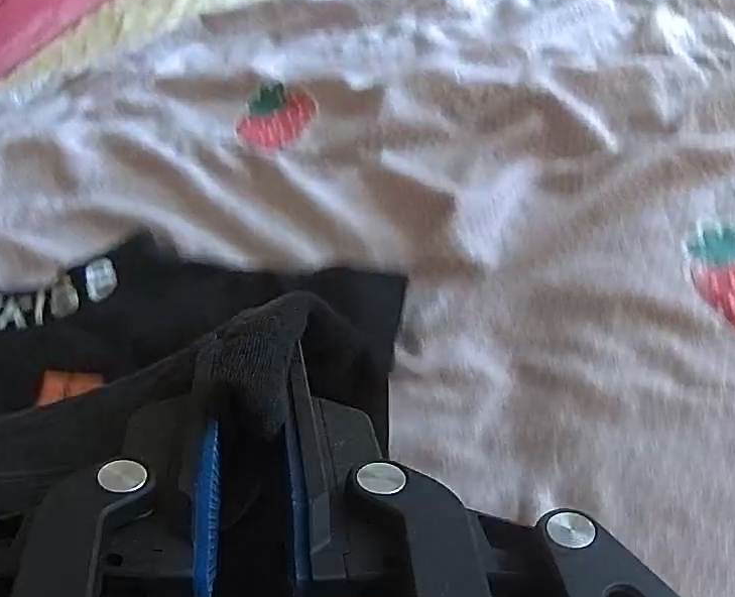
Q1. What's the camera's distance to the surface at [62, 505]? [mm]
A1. 68 mm.

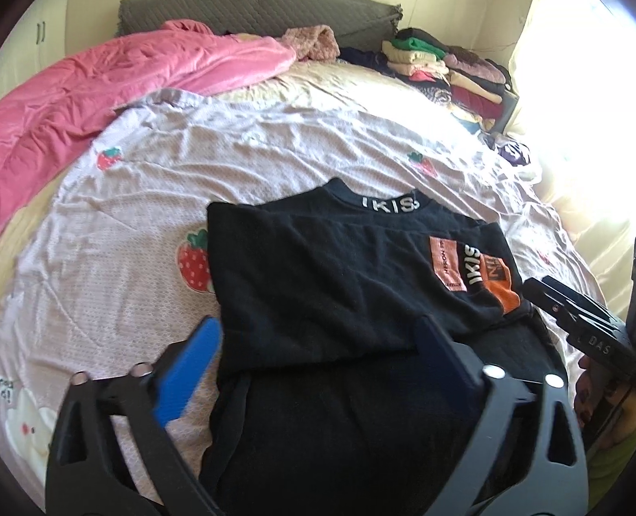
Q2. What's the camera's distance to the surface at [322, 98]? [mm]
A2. 634 mm.

